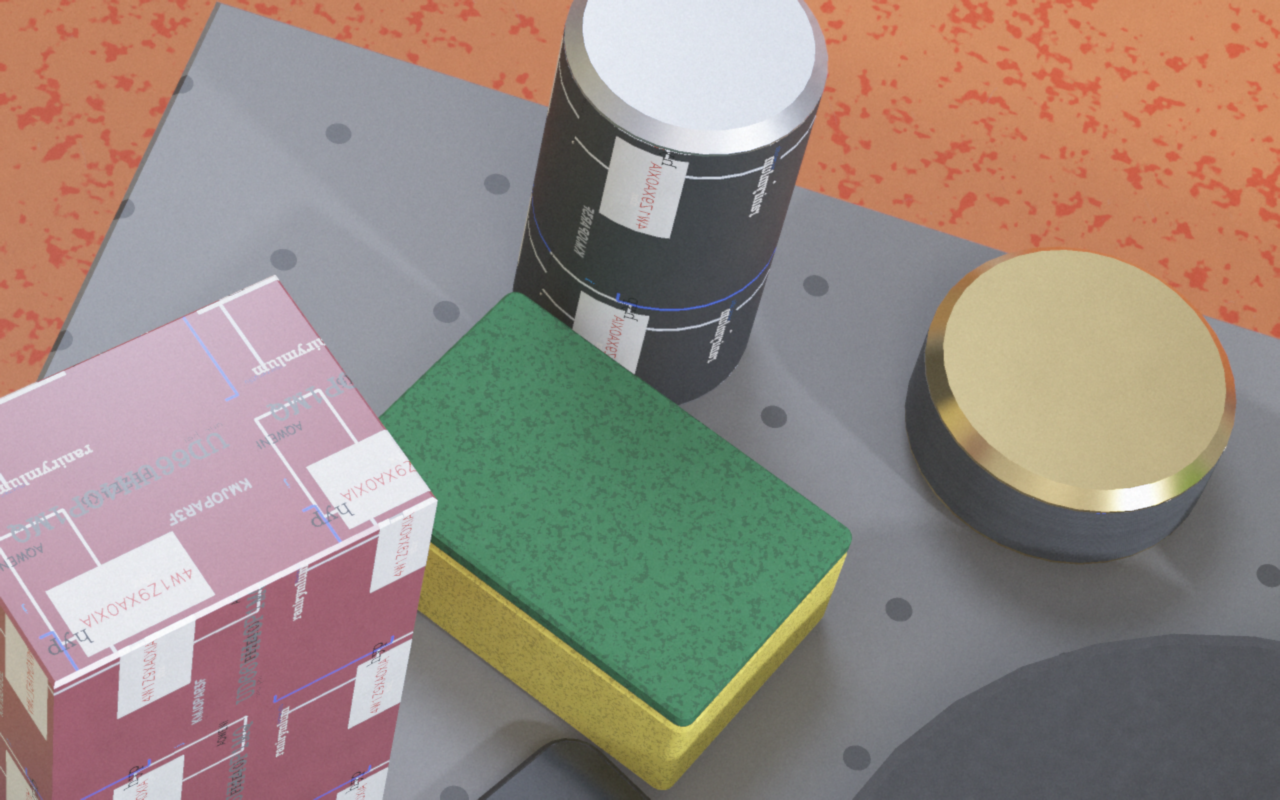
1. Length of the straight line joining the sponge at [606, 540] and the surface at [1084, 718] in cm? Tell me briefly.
My estimate is 12.8 cm.
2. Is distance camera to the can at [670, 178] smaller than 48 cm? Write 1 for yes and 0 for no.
0
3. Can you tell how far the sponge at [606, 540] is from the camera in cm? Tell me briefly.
Roughly 88.5 cm from the viewpoint.
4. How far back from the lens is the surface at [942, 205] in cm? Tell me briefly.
Its depth is about 179.1 cm.
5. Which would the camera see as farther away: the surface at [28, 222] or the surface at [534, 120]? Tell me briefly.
The farther one is the surface at [28, 222].
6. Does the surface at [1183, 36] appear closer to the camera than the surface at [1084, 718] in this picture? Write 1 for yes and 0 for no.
0
